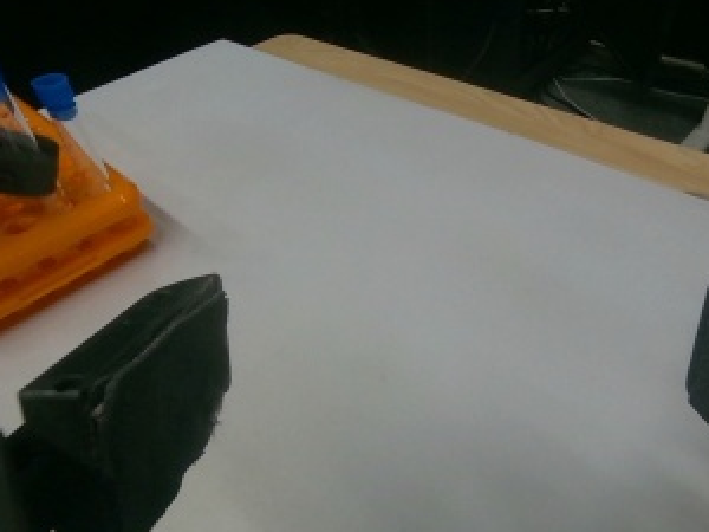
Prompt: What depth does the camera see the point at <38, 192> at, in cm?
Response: About 29.3 cm.

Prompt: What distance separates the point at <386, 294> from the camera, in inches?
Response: About 11.8 in.

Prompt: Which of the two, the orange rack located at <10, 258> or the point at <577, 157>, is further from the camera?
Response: The point at <577, 157>.

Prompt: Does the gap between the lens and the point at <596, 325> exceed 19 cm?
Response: Yes.

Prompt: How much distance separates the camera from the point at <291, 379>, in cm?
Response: About 26.4 cm.

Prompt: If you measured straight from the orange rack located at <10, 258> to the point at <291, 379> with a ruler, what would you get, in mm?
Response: About 164 mm.

